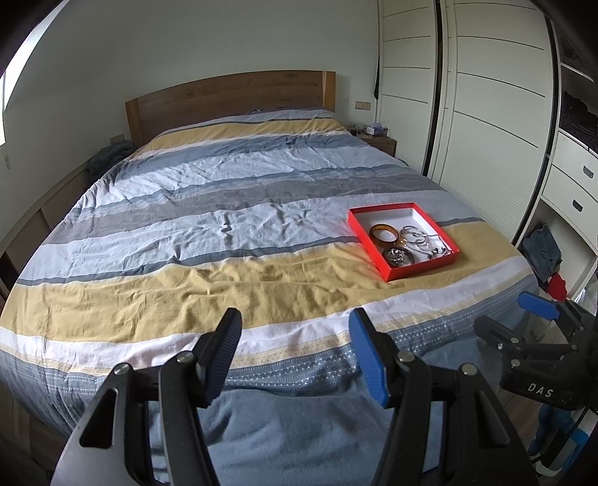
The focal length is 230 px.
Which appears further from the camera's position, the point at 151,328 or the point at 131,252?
the point at 131,252

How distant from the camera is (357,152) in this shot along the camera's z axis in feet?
3.440

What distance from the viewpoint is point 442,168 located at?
134.5 cm

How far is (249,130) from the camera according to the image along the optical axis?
4.532ft

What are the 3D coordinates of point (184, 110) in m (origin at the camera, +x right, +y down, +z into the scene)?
(-0.929, -1.178, 1.483)

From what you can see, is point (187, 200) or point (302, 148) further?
point (302, 148)

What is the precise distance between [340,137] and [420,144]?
741 millimetres

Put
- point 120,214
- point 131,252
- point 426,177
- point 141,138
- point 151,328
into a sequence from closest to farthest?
point 151,328 < point 131,252 < point 120,214 < point 426,177 < point 141,138

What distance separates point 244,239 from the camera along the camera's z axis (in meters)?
0.507

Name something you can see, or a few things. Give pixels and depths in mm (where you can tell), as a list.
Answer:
- nightstand [378,140]: 1754 mm
- shallow red box [413,269]: 403 mm
- striped bed [187,232]: 523 mm
- wooden headboard [232,97]: 1534 mm
- dark bangle [400,257]
- amber bangle [384,234]

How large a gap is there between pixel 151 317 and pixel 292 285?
10.30 inches

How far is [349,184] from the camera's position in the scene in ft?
2.335

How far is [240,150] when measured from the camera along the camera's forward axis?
1084 mm

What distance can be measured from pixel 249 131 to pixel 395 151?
132.3 centimetres

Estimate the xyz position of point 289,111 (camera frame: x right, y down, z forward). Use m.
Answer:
(-0.053, -1.083, 1.549)

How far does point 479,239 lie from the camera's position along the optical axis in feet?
1.596

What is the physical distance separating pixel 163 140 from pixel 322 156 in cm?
114.9

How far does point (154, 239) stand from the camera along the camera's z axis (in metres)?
0.505
